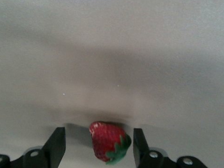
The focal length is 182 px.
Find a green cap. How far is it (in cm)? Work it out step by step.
Location: (120, 150)
Edge pixels: (107, 164), (129, 137)
Apparent span = √((129 − 107)² + (164 − 137)²) = 35 px
Actual span ≈ 2.7 cm
Depth = focal length × actual span ÷ apparent span = 182 × 2.7 ÷ 35 = 14.0 cm
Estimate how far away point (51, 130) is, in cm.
16.1
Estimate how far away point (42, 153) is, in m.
0.115
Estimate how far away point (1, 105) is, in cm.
15.3
